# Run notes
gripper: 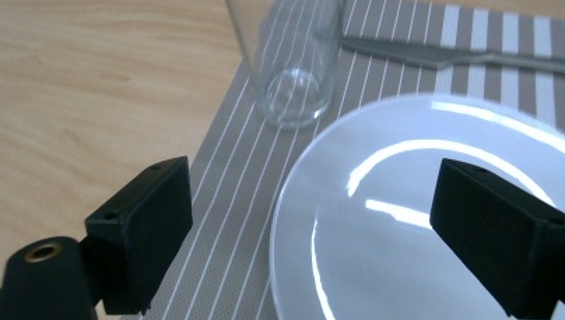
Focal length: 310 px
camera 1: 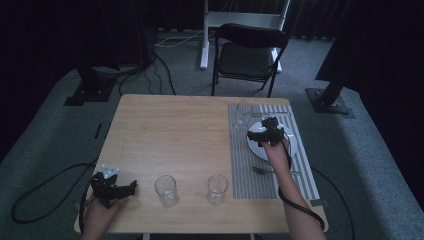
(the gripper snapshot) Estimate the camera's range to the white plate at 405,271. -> The camera is 17.1 centimeters from the white plate at 405,271.
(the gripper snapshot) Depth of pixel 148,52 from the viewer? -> Somewhere near 26.5 centimeters.
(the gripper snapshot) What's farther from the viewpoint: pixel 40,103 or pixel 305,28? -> Pixel 40,103, it's more distant.
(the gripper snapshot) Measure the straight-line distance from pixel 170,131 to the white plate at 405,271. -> Approximately 18.3 centimeters.
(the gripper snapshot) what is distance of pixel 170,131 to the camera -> Its depth is about 22.7 centimeters.
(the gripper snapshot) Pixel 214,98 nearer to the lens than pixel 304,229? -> No
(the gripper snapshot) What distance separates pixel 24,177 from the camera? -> 21.9 centimeters from the camera.
